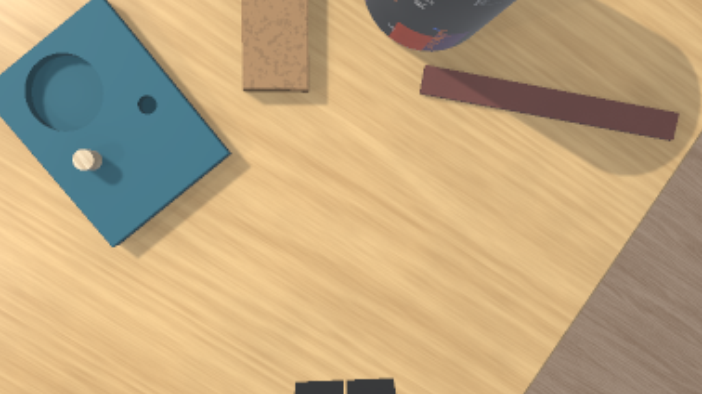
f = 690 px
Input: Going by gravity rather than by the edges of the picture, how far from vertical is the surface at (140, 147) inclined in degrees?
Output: 90 degrees
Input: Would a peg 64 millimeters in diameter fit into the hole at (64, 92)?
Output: no
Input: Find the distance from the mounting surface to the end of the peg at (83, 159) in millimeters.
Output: 13 millimeters
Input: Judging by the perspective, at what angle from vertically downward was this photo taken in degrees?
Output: 4 degrees
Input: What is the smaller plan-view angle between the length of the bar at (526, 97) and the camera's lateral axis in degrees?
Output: 10 degrees
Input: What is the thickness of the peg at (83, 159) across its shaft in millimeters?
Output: 9 millimeters
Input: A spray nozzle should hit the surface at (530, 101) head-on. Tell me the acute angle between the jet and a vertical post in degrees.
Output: 1 degree
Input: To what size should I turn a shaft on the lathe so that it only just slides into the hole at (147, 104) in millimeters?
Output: 9 millimeters
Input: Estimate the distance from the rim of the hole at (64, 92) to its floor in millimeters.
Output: 8 millimeters
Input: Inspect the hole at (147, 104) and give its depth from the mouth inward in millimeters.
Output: 8 millimeters
